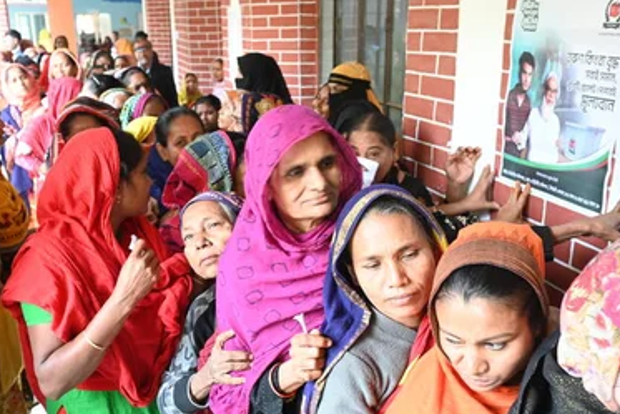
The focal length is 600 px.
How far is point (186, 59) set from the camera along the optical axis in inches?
308

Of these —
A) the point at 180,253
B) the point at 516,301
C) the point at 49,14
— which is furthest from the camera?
the point at 49,14

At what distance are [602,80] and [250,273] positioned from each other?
1.04m

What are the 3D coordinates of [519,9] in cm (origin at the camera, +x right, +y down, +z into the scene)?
(63, -59, 186)

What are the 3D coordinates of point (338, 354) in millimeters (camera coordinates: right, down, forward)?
(60, 317, 1274)

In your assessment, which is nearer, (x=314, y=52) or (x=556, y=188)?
(x=556, y=188)

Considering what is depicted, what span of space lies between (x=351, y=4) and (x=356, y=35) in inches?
8.4

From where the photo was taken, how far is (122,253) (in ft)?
5.82

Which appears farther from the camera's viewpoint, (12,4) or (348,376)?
(12,4)

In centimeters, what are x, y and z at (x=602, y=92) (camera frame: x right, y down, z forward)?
(76, -30, 159)

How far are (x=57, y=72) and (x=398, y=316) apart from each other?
20.2ft

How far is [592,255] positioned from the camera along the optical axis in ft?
5.50

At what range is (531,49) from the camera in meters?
1.83

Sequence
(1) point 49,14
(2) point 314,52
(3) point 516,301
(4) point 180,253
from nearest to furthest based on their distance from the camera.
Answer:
(3) point 516,301 → (4) point 180,253 → (2) point 314,52 → (1) point 49,14

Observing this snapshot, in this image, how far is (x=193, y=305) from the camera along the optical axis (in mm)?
1774

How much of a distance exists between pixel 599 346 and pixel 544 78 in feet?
3.61

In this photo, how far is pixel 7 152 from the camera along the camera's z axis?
193 inches

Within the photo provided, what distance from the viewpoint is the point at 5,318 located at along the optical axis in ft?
7.81

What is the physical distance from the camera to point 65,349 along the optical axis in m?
1.58

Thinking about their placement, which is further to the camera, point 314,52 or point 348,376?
point 314,52

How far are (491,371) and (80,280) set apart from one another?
114 centimetres

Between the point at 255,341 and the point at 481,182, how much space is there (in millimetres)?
1062

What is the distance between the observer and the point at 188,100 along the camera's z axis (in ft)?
19.1
